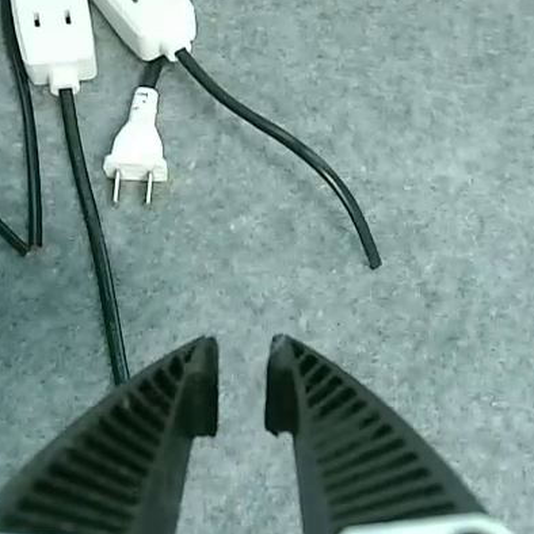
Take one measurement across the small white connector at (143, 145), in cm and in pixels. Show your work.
Real span ≈ 1.9 cm
Endpoints: (113, 145), (161, 145)
Apparent span = 161 - 113 = 48 px
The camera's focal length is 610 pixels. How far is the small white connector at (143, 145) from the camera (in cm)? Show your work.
Distance = focal length × real span / apparent span = 610 × 1.9 / 48 = 24.1 cm
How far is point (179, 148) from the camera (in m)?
0.251
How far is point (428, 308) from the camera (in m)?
0.246
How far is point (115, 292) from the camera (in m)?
0.226
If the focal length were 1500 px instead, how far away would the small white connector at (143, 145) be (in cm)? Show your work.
Distance = focal length × real span / apparent span = 1500 × 1.9 / 48 = 59.4 cm
